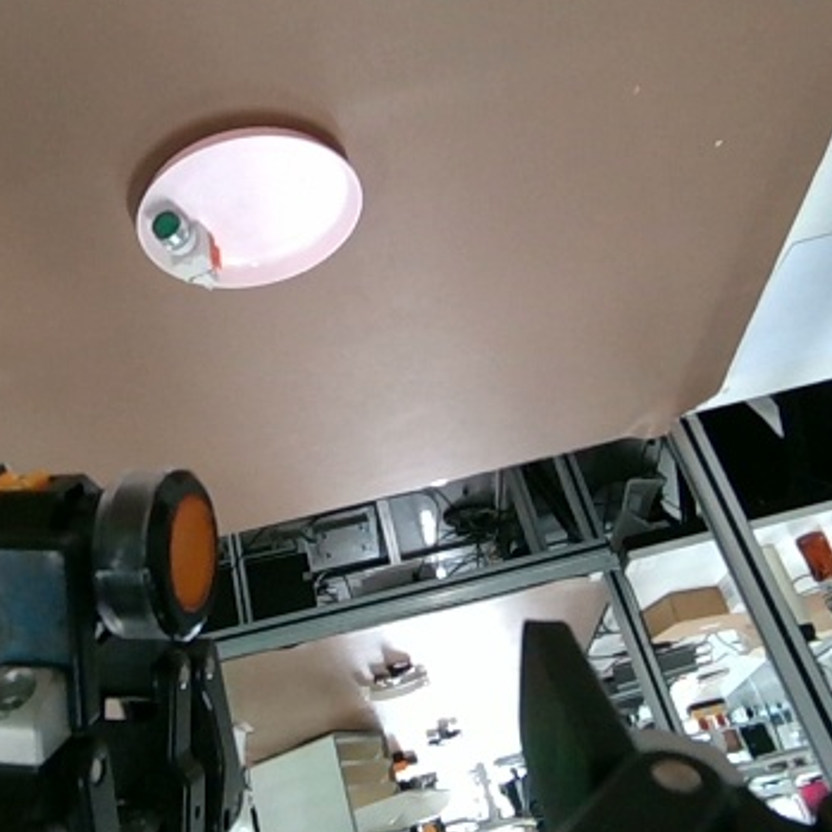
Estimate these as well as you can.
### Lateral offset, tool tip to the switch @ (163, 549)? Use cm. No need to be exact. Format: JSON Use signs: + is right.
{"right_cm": -3}

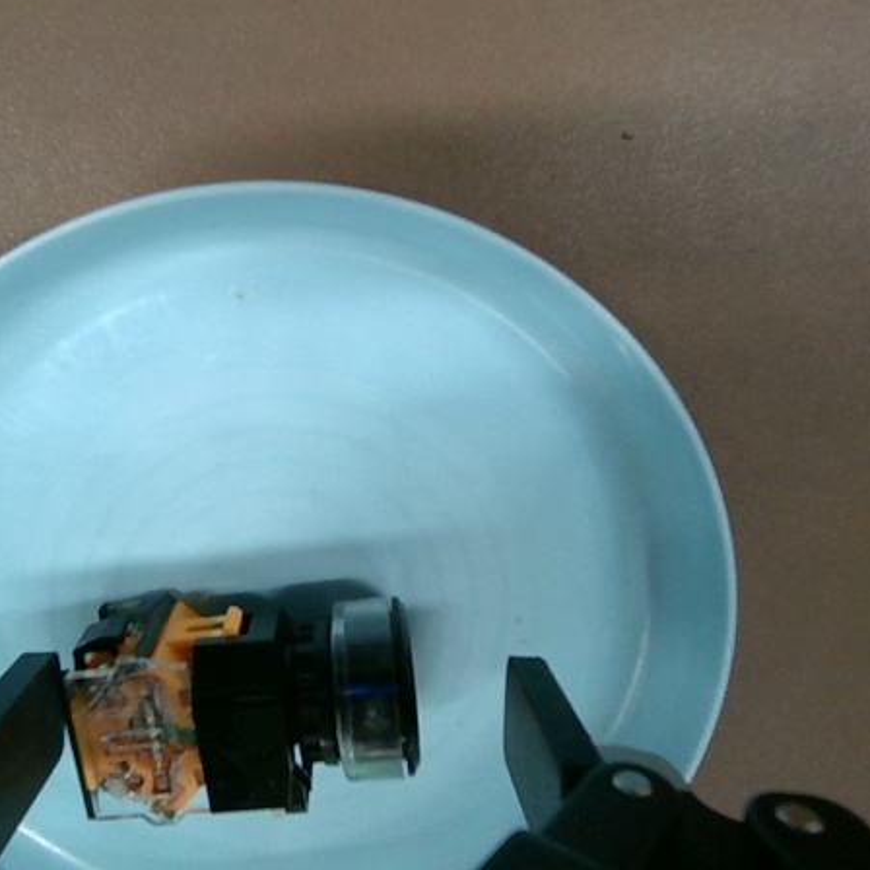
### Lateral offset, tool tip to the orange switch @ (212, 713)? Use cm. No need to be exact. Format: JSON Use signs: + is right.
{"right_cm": -1}

